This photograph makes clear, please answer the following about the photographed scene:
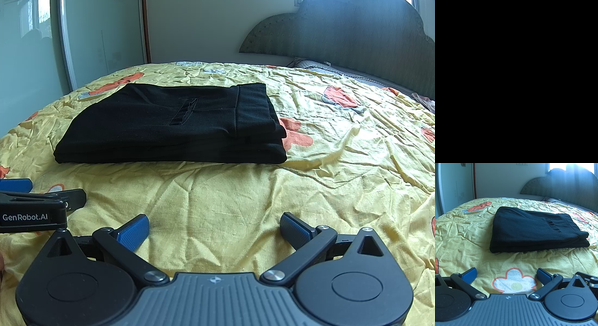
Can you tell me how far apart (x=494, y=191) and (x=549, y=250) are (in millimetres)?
1486

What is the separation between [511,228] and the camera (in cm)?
20.1

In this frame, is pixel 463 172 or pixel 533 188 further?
pixel 533 188

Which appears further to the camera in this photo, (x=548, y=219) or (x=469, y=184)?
(x=469, y=184)

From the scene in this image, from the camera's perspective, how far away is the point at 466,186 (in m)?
1.012

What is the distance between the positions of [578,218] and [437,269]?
25.48 inches

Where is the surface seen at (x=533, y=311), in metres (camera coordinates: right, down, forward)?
(0.011, 0.038, 0.043)

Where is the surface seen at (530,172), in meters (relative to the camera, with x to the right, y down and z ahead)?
(0.248, -1.103, 1.112)

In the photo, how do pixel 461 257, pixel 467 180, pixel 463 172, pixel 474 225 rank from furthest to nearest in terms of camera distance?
1. pixel 467 180
2. pixel 463 172
3. pixel 474 225
4. pixel 461 257

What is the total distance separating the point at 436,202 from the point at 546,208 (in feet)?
3.152

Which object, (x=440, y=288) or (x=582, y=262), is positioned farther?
(x=582, y=262)

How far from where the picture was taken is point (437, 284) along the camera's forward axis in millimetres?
64

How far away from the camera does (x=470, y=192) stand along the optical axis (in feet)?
3.860

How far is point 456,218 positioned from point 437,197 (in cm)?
68.4

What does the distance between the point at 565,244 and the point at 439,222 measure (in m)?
0.438

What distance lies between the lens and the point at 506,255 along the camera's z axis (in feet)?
0.577

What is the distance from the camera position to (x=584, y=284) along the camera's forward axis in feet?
0.214

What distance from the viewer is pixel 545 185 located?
1196 mm

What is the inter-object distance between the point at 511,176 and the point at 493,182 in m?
0.307

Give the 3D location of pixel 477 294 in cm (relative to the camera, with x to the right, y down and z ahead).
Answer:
(-2.8, 3.7, 5.7)

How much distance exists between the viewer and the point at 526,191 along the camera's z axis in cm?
129.0

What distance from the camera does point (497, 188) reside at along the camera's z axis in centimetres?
129.1

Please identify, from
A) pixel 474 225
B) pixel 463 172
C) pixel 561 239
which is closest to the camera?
pixel 561 239
